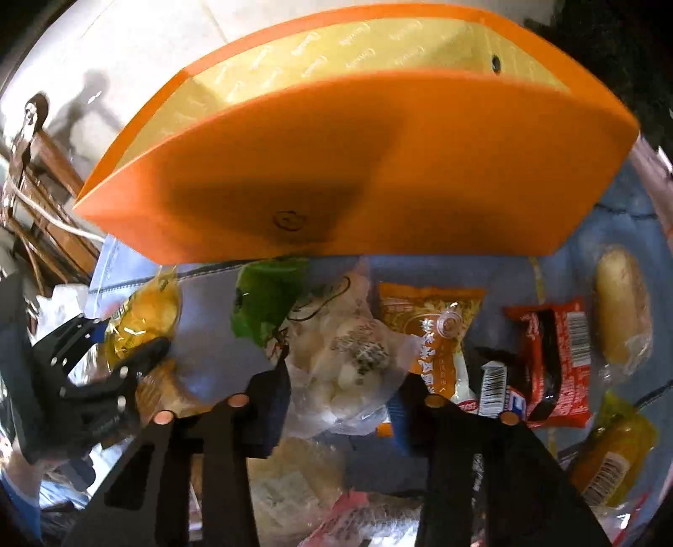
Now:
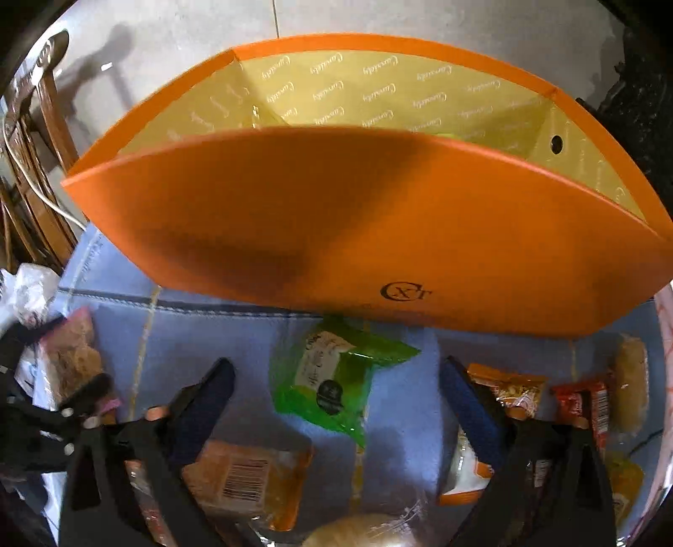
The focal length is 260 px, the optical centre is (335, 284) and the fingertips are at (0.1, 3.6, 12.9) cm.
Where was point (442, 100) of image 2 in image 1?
[371, 55]
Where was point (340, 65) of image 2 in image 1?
[273, 54]
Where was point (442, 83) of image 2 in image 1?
[366, 40]
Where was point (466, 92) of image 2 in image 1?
[391, 41]
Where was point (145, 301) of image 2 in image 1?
[151, 280]
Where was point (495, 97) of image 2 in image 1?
[422, 37]
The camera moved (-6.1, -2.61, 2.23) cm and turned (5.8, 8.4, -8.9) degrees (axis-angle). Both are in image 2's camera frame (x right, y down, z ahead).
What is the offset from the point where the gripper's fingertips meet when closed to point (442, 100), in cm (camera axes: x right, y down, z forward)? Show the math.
Same point in image 1: (371, 55)
Lens distortion: too large to triangulate
Estimated depth ≈ 18.8 cm
Right of the camera ≈ 10.3 cm
Down from the camera ≈ -17.8 cm
Offset = (right, down, depth) − fingertips = (10.3, -17.8, 18.8) − (0.1, 3.6, 12.9) = (10.2, -21.4, 5.9) cm
Between the fingers? no
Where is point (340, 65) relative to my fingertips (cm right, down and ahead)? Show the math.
Same point in image 1: (273, 54)
Lens distortion: too large to triangulate
Estimated depth ≈ 17.6 cm
Right of the camera ≈ 0.4 cm
Down from the camera ≈ -20.4 cm
Offset = (right, down, depth) − fingertips = (0.4, -20.4, 17.6) − (0.1, 3.6, 12.9) = (0.3, -24.0, 4.7) cm
Between the fingers? no
